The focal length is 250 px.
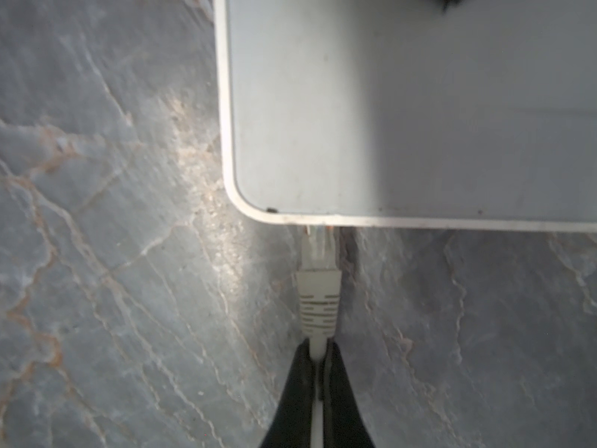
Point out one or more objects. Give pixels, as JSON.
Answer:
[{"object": "grey plug", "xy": [318, 286]}, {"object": "switch", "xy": [437, 116]}]

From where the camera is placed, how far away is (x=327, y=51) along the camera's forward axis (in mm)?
68

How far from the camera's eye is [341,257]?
0.285 feet

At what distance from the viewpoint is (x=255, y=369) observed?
0.102 m

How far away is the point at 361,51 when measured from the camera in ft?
0.221

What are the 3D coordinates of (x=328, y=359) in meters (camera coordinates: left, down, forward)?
(-0.010, 0.041, 0.082)

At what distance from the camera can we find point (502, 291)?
0.287ft

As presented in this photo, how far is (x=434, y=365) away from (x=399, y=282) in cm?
3.8

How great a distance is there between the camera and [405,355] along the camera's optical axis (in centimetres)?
9.7

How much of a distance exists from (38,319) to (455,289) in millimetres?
153

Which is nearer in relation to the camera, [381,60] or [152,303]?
[381,60]

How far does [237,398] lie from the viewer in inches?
4.17

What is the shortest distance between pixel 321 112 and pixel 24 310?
0.408 ft

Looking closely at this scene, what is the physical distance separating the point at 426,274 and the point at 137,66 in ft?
0.362

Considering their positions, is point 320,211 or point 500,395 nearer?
point 320,211

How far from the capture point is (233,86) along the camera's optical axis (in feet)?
0.234

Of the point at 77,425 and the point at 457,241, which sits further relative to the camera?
the point at 77,425

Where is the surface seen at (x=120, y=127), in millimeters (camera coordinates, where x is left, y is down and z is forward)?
(54, -28, 79)
